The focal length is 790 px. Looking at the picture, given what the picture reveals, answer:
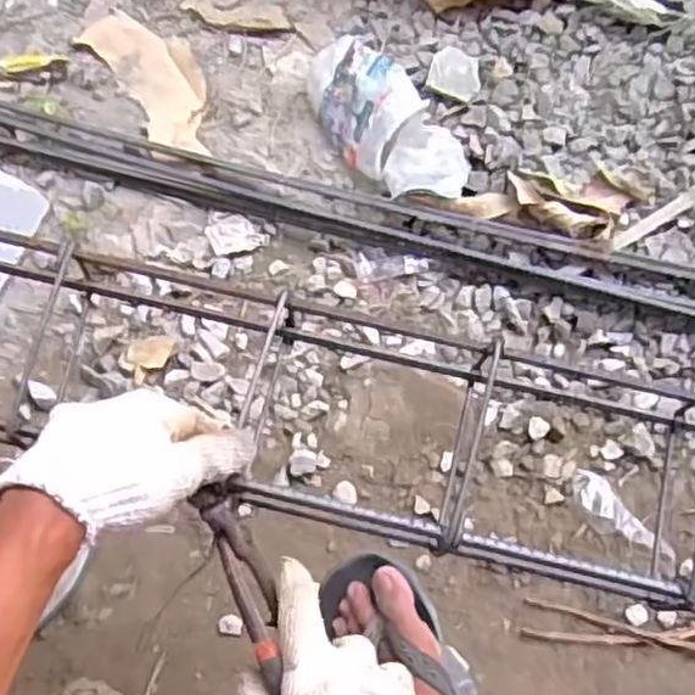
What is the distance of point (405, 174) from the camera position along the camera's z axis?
0.823 m

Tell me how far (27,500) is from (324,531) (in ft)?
1.318

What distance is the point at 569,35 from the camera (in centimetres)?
84.6

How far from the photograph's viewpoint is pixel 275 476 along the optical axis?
0.763m

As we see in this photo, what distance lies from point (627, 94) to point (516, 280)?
8.58 inches

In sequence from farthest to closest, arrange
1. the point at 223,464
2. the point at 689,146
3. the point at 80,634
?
the point at 689,146, the point at 80,634, the point at 223,464

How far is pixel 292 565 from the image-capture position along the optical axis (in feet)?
1.612

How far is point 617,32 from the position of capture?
83.0cm

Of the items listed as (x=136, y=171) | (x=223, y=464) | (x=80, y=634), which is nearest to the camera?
(x=223, y=464)

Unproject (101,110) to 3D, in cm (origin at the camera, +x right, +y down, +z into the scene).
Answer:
(-27.3, -26.3, 89.7)

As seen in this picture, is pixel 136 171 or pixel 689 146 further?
pixel 136 171

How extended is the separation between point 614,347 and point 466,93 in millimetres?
314

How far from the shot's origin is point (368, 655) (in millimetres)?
475

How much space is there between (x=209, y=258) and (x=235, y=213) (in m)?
0.057

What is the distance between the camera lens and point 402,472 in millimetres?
763

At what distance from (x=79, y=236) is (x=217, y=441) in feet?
1.474

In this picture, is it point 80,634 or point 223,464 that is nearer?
point 223,464

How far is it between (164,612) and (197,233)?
38.2cm

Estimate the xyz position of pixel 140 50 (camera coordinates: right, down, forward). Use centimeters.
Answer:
(-23.7, -33.9, 92.7)

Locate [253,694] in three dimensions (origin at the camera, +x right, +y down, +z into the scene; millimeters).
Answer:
(-54, 201, 452)

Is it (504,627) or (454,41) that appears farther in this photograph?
(454,41)

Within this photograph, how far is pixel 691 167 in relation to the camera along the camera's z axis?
0.781 metres

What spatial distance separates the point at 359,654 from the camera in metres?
0.471
